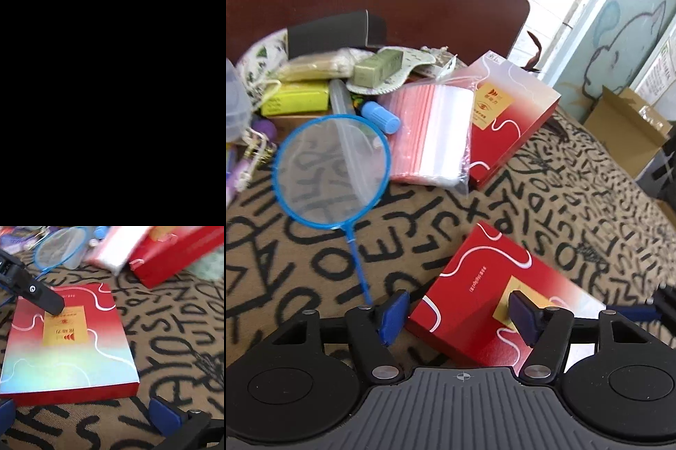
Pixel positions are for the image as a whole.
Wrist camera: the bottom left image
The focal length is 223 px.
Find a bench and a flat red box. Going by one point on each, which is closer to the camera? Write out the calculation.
Bench: pixel (210, 346), depth ≈ 19.6 cm
Flat red box: pixel (68, 343), depth ≈ 16.3 cm
Comparison: 16.3 < 19.6
Closer: flat red box
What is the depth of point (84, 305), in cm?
21.3
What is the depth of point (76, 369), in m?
0.146
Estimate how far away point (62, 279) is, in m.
0.292
